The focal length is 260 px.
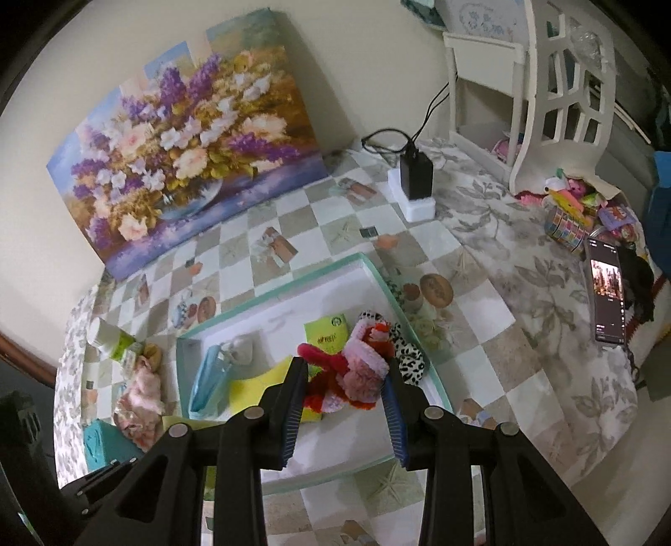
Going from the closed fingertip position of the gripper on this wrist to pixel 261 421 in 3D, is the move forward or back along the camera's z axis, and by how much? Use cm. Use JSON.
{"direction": "back", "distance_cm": 5.8}

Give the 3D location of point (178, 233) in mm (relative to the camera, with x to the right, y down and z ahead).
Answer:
(-352, -136, 471)

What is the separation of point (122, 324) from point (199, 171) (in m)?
0.361

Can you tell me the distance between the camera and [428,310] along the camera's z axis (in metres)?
0.299

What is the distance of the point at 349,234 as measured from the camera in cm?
38.3

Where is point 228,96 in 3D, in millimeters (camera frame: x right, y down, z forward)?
(-199, -355, 325)

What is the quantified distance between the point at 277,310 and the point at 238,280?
0.325 feet

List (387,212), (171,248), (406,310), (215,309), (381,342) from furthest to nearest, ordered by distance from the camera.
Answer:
(171,248) > (387,212) > (215,309) > (406,310) > (381,342)

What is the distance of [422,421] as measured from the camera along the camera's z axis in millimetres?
71

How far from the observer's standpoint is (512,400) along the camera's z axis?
0.221 m

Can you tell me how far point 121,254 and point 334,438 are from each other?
60.9cm

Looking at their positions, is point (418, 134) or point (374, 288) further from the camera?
point (418, 134)

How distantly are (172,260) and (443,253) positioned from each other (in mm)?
516

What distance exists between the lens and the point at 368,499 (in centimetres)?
20.1

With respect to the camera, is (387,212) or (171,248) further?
(171,248)

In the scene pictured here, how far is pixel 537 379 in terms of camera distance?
0.723ft

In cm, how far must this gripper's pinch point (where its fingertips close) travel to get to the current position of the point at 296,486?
17.4

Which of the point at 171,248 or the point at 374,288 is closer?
the point at 374,288

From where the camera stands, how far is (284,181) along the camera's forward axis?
0.467m

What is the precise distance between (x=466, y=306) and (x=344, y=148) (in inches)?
17.75

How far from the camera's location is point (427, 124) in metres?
0.492

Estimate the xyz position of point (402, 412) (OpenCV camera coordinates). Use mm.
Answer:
(20, 38, 77)

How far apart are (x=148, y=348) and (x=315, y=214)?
1.205 ft

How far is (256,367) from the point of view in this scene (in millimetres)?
301

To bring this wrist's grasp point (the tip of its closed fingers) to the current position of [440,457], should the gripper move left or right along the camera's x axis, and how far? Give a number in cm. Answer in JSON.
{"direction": "right", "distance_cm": 2.6}

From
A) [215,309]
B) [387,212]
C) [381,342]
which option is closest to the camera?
[381,342]

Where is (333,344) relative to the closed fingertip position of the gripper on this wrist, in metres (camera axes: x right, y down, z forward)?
(-0.008, 0.015, 0.142)
